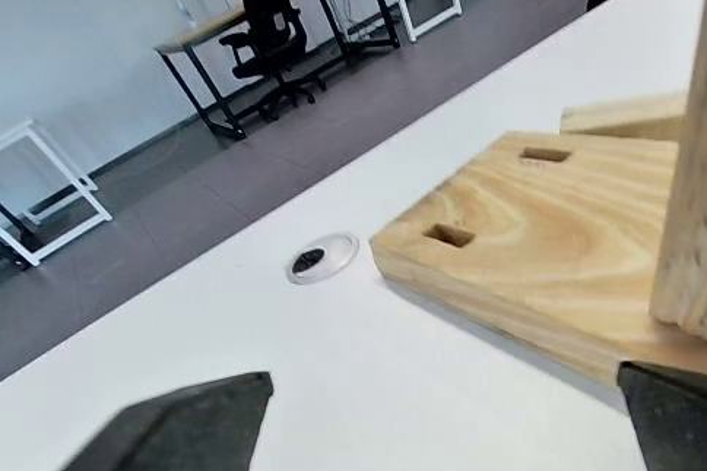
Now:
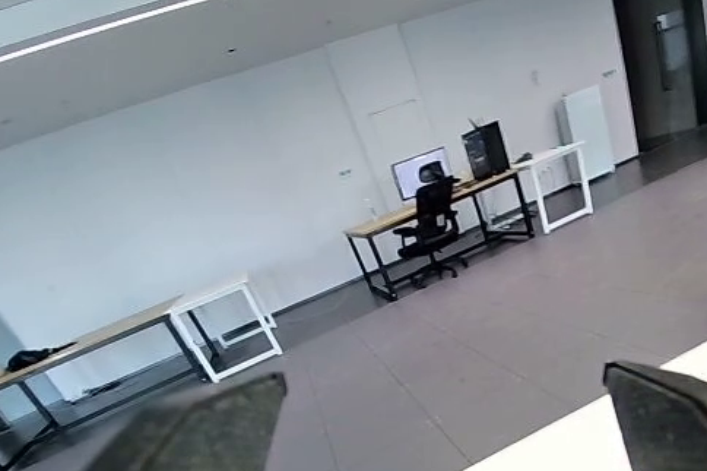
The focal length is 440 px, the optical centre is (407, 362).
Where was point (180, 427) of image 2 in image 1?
on the gripper
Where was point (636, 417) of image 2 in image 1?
on the gripper
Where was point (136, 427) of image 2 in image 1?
on the gripper
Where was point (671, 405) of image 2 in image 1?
on the gripper
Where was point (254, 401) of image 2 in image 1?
on the gripper
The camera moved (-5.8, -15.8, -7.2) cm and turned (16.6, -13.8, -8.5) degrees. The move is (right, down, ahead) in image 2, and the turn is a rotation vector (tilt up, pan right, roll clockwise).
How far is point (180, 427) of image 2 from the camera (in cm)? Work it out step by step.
Match in image 1: it moves with the camera, so can't triangulate
Depth ≈ 6.5 cm
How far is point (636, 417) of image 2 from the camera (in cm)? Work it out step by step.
Match in image 1: it moves with the camera, so can't triangulate
Depth ≈ 8.6 cm
